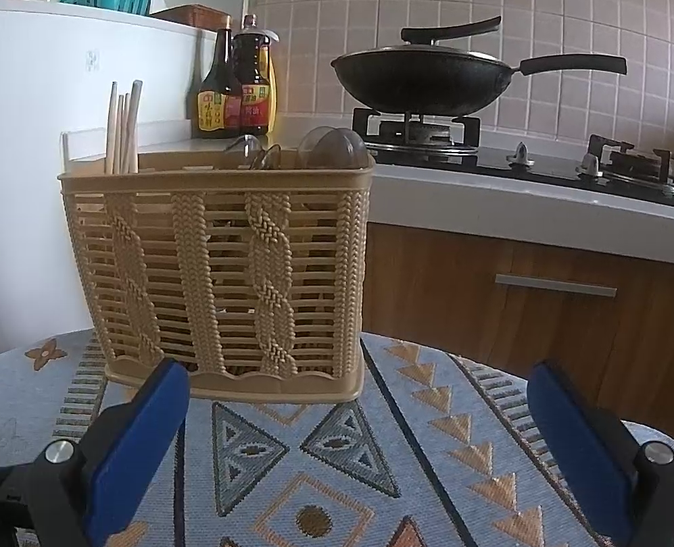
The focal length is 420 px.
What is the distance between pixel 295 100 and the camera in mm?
992

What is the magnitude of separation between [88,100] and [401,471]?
2.246 ft

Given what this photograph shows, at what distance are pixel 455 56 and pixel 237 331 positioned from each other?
48.7 centimetres

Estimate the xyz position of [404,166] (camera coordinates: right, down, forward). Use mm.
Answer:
(80, -128, 482)

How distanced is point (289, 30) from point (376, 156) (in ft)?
2.008

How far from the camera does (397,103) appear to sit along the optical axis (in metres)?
0.610

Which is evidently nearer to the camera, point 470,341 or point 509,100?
point 470,341

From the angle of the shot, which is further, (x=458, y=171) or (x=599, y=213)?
(x=458, y=171)

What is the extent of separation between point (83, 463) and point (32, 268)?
60.1 cm

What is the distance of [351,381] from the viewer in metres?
0.257

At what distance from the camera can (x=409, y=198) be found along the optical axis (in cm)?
41.0

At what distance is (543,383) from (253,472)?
16.3 cm

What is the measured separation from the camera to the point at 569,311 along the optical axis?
41.4 centimetres

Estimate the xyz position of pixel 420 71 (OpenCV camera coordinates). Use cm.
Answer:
(11.8, -28.8, 53.7)

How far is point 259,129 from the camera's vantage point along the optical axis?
903mm

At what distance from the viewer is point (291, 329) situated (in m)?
0.234

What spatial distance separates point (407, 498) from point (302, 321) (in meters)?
0.113

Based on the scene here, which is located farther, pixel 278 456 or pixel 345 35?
pixel 345 35

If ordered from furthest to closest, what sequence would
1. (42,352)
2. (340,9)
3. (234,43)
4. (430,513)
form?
(340,9) → (234,43) → (42,352) → (430,513)

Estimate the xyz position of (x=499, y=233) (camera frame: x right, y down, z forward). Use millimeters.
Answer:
(163, -39, 396)

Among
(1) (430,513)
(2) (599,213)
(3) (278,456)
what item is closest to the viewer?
(1) (430,513)

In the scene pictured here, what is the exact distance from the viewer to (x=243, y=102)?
827mm

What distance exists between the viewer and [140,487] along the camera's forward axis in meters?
0.080
